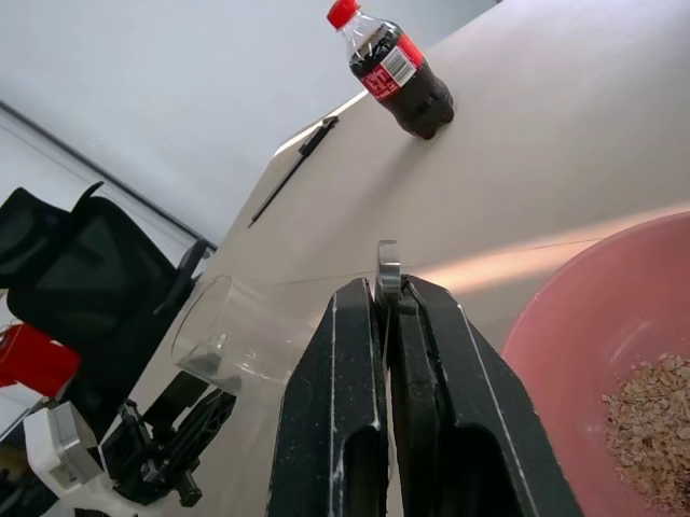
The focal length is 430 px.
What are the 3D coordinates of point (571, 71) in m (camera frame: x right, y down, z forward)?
(0.189, -0.152, 0.342)

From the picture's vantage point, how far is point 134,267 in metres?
1.191

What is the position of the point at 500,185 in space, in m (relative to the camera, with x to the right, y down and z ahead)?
(0.124, -0.056, 0.324)

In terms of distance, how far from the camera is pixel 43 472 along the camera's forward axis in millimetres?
255

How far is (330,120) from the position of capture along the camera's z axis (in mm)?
736

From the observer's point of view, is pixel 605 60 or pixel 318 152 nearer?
pixel 605 60

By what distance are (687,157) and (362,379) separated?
256 mm

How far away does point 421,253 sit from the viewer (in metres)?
0.349

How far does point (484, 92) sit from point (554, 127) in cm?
13.0

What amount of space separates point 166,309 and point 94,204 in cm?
36.7

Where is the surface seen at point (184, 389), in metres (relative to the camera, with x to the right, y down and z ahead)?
(-0.125, 0.106, 0.344)

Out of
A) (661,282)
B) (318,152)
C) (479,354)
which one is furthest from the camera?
(318,152)

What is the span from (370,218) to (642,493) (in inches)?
12.88

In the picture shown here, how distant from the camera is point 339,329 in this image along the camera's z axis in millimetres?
72

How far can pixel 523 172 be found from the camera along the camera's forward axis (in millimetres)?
314

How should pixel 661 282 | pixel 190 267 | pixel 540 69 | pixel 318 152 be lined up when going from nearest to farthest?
pixel 661 282 → pixel 540 69 → pixel 318 152 → pixel 190 267

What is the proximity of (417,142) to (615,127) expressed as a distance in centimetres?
21.9

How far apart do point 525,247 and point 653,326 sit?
102 millimetres

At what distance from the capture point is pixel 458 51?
53.1 centimetres

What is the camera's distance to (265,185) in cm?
81.9

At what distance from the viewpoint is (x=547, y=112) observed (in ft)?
1.097

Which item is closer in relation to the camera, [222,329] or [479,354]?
[479,354]

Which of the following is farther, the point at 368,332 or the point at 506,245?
the point at 506,245
